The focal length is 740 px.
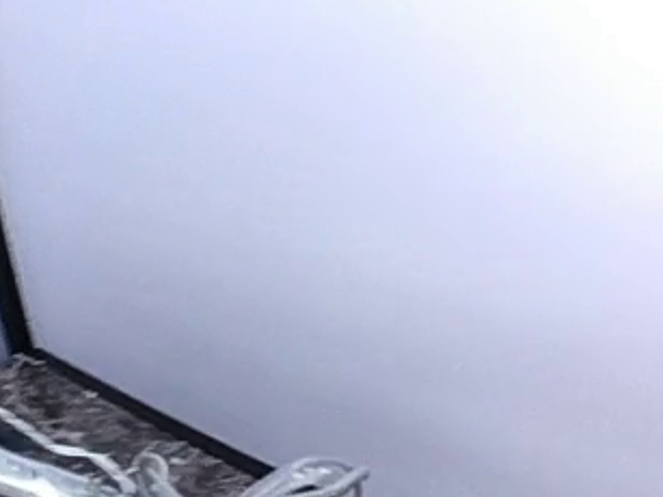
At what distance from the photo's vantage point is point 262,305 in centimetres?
66.7

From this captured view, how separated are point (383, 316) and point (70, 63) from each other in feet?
1.29

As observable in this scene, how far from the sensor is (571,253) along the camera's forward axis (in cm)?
48.0

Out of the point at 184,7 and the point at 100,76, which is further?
the point at 100,76

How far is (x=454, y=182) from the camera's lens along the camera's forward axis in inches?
20.08

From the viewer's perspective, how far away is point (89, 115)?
703mm

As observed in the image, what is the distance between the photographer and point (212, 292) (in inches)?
27.58

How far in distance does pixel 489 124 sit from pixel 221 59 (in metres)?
0.23

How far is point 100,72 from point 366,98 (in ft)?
0.95

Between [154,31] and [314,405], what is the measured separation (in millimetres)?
368

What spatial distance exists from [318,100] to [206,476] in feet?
1.30

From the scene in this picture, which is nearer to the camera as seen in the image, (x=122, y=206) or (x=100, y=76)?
(x=100, y=76)

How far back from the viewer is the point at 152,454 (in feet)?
2.43

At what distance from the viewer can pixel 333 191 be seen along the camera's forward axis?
57.3cm

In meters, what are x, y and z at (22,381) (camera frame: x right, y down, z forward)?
(-0.385, 0.166, 0.861)

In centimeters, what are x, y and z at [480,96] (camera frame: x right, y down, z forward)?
(9.8, -9.9, 47.3)

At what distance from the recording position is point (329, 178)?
0.57m

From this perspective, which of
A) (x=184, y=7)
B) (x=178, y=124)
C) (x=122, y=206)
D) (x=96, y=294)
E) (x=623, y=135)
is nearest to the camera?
(x=623, y=135)

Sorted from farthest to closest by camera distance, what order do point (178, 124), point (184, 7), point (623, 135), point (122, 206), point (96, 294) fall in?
point (96, 294)
point (122, 206)
point (178, 124)
point (184, 7)
point (623, 135)

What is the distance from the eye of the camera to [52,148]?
0.76 m

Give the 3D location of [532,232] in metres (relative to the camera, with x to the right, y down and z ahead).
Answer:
(0.136, -0.011, 0.490)

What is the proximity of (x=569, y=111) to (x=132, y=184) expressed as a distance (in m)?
0.43

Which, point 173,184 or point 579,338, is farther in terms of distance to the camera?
point 173,184
